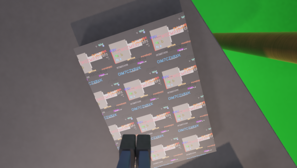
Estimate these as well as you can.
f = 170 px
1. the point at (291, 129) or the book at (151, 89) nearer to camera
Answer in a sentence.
Of the point at (291, 129) and the book at (151, 89), the camera is closer to the book at (151, 89).
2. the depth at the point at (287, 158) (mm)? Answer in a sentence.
The distance between the lens and the point at (287, 158) is 333 mm.
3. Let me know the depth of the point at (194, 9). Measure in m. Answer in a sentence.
The point at (194, 9) lies at roughly 0.250 m from the camera.
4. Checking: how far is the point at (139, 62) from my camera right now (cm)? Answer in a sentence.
From the viewpoint of this photo, the point at (139, 62) is 24.7 cm away.
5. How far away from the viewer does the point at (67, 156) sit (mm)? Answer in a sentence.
The distance between the lens and the point at (67, 156) is 322 mm.
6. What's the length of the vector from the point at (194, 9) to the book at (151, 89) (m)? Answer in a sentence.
The direct distance between the point at (194, 9) and the book at (151, 89) works out to 0.137 m.
